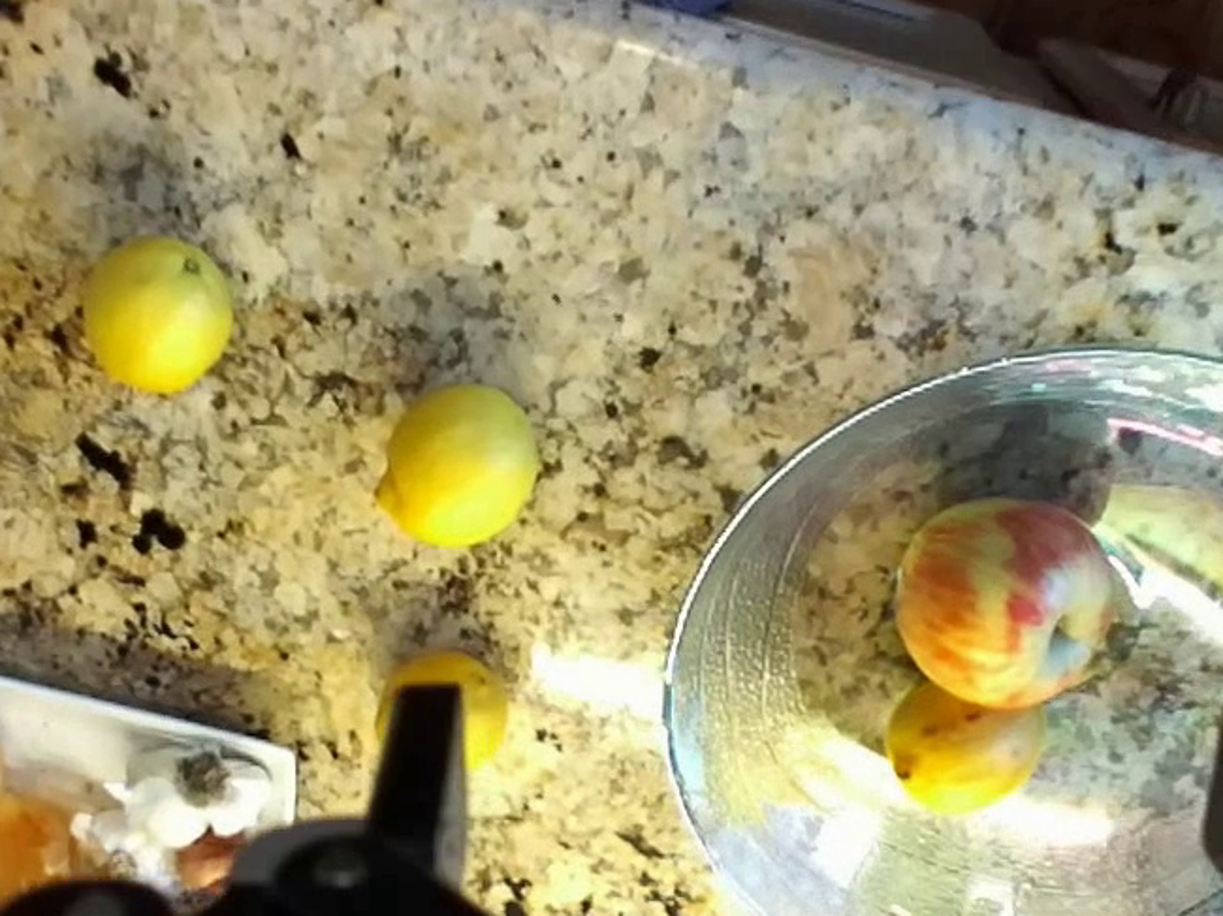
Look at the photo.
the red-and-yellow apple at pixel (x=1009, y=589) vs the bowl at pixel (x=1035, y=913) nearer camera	The red-and-yellow apple.
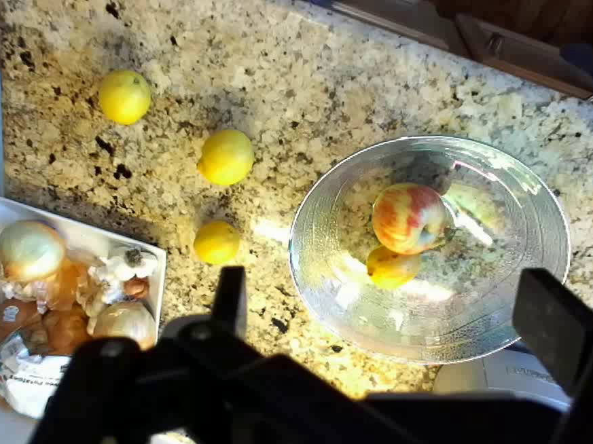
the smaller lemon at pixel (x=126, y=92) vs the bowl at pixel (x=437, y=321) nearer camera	The smaller lemon.
